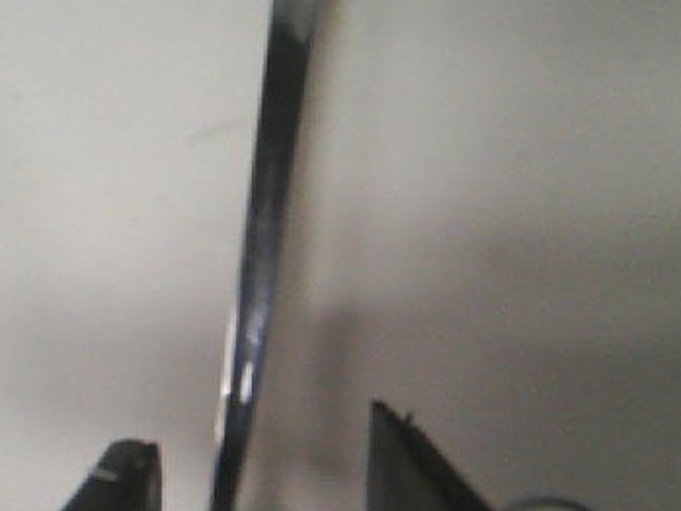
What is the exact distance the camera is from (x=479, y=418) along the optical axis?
0.16 m

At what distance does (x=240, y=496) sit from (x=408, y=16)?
8.3 centimetres

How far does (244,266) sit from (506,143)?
4.5cm

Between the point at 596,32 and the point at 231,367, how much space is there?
0.253 ft

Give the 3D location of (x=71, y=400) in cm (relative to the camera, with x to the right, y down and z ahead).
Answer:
(-4.6, 2.5, 16.1)

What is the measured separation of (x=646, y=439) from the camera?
0.15 metres

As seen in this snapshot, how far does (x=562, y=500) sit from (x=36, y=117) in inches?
4.15

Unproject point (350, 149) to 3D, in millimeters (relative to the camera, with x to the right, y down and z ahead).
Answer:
(2, -17, 153)

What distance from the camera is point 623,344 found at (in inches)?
6.04

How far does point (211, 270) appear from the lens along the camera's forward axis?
157 millimetres

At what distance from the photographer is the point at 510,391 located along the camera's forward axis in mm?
155

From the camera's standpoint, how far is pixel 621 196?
0.495 feet

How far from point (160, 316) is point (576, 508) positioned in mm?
73

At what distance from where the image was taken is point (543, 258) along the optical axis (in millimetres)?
153

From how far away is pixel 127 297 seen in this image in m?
0.16

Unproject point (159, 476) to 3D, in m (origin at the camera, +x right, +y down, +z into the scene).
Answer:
(-0.021, 0.026, 0.110)

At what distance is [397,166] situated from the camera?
15.3 cm
